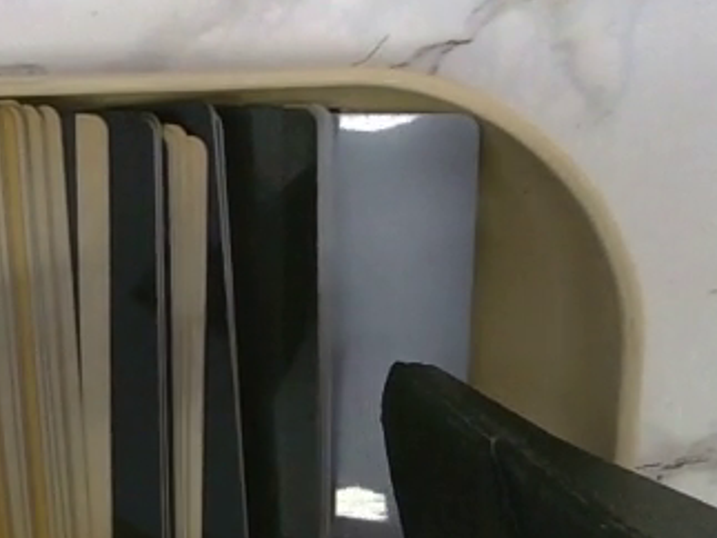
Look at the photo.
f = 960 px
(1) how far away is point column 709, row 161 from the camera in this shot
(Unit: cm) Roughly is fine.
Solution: Around 17 cm.
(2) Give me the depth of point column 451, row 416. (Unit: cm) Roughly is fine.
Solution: Estimated at 13 cm.
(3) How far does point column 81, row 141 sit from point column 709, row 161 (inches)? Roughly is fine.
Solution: Around 4 in, point to point.
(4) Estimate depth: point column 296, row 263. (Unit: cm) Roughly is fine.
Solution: 16 cm.
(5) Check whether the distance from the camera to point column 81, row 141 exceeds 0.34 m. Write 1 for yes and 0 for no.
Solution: 0
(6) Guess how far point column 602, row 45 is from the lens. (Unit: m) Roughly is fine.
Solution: I'd say 0.17 m.
